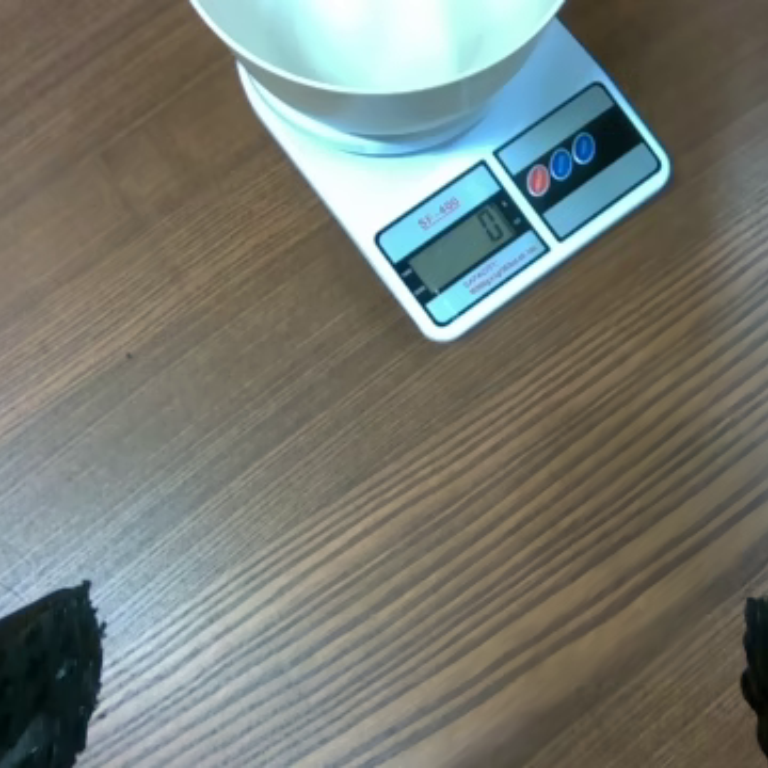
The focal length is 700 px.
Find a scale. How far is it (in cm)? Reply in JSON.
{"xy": [466, 203], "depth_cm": 33.4}
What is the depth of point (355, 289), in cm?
34.9
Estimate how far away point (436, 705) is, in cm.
31.9
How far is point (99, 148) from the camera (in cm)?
36.0
